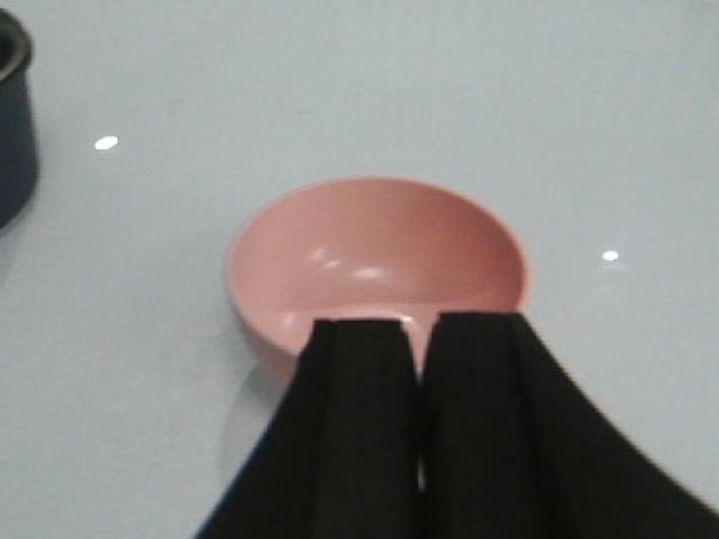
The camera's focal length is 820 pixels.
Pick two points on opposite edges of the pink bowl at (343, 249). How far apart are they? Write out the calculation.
True span ≈ 13.2 cm
Opposite edges: (228, 285), (522, 259)
Apparent span = √((522 − 228)² + (285 − 259)²) = 295 px
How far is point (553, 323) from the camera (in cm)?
42.5
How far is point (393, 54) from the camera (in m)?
0.69
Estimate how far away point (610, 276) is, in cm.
46.0
